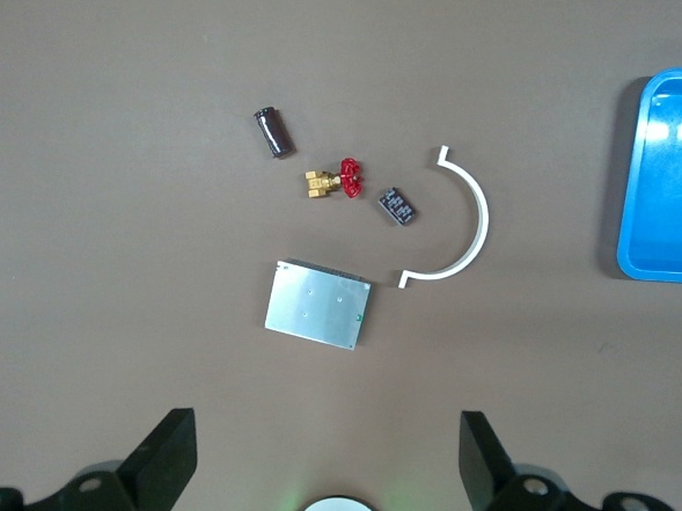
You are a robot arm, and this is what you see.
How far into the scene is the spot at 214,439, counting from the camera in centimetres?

Around 70.5 cm

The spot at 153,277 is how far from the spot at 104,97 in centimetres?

Around 26.0 cm

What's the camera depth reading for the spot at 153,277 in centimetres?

Around 67.2 cm

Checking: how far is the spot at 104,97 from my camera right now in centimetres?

Around 63.6 cm

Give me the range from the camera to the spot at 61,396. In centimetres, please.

Around 71.9 cm

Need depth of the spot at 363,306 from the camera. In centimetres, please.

Around 60.8 cm

